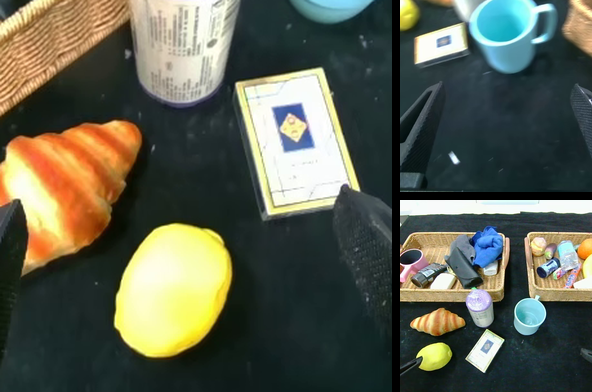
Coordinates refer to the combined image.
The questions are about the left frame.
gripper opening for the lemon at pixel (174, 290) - 57 mm
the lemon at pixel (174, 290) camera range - 219 mm
